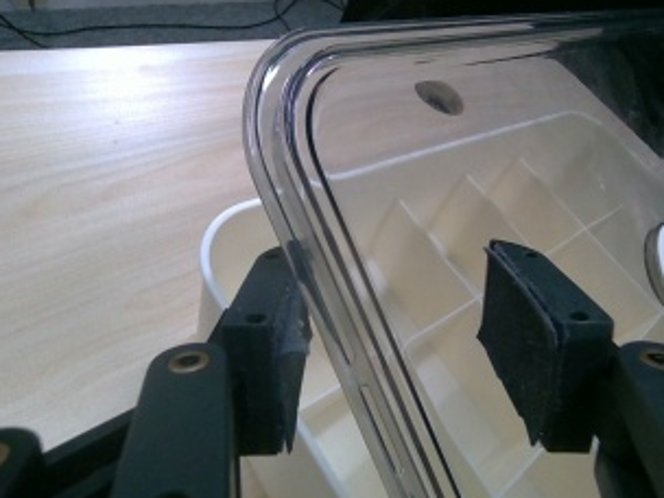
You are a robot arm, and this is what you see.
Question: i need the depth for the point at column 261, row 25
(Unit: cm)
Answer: About 157.1 centimeters

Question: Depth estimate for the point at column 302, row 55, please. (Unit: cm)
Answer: About 10.1 centimeters

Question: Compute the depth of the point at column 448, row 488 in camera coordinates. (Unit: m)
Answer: About 0.083 meters

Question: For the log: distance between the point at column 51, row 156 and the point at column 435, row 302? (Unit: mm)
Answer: About 207 millimeters

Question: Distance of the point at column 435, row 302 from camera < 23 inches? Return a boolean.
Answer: True

